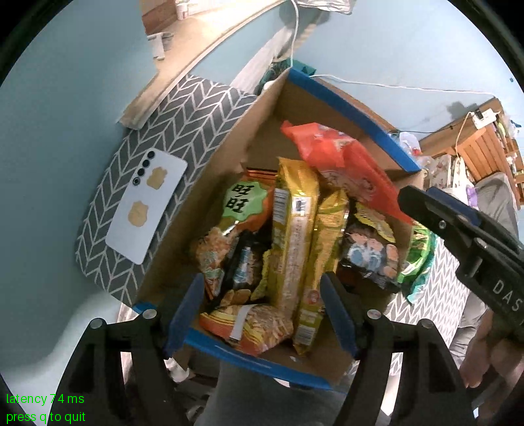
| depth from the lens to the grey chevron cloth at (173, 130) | 26 centimetres. |
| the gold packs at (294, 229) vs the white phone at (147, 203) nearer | The gold packs. |
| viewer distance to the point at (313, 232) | 19 centimetres. |
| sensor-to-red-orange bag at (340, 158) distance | 16 centimetres. |
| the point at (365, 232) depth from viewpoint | 17 centimetres. |
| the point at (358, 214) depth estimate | 18 centimetres. |
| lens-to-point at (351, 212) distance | 19 centimetres. |
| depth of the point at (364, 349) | 6 centimetres. |
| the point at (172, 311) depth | 7 centimetres. |
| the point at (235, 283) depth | 18 centimetres. |
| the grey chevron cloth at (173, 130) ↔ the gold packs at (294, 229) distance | 23 centimetres. |
